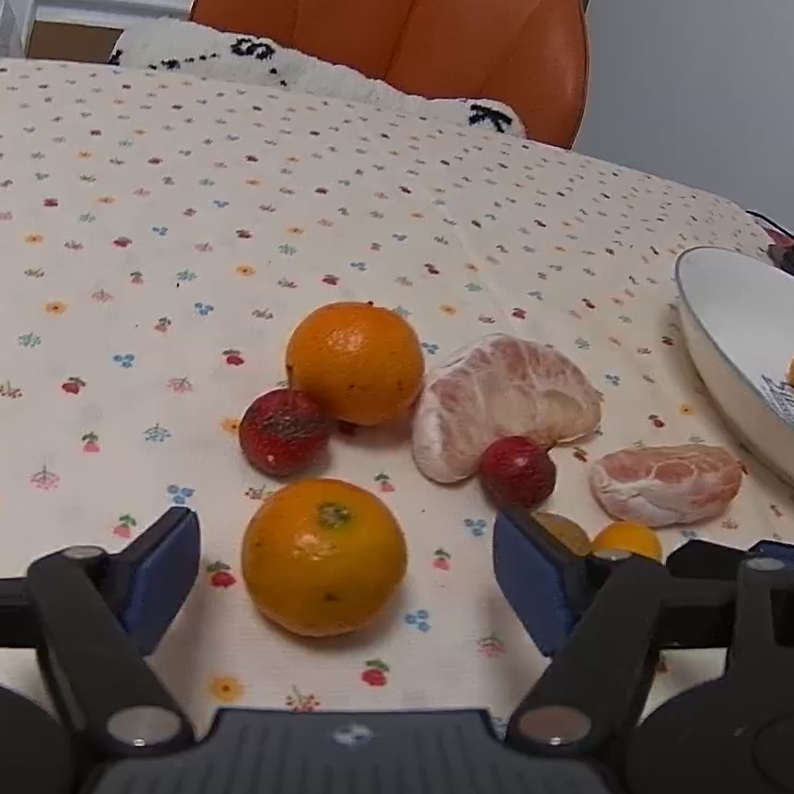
Sweeping your eyes across the image from left to right, which do you reach first, the small red fruit at (516,471) or the small orange fruit at (322,551)? The small orange fruit.
If you stood facing the lens, would the small orange fruit at (322,551) be on your right compared to the small red fruit at (516,471)? Yes.
